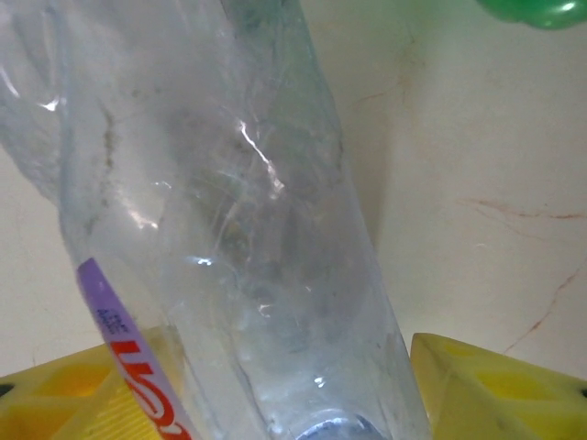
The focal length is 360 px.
<question>the depth at the spot at pixel column 249, row 213?</question>
<answer>Approx. 0.09 m</answer>
<question>Checking: how far is the spot at pixel column 172, row 166 from my camera right now?</question>
<answer>Approx. 0.09 m</answer>
<question>Along the viewing direction, how far away is the spot at pixel column 242, row 41?</question>
<answer>Approx. 0.08 m</answer>
<question>How much extra distance from the camera does the spot at pixel column 68, row 53 have compared with the spot at pixel column 164, row 386?</question>
<answer>Approx. 0.02 m</answer>
<question>What's the distance from my viewpoint to the spot at pixel column 112, row 20?</question>
<answer>Approx. 0.08 m</answer>
<question>From this vantage point, how far off is the spot at pixel column 288, row 57?</question>
<answer>Approx. 0.09 m</answer>
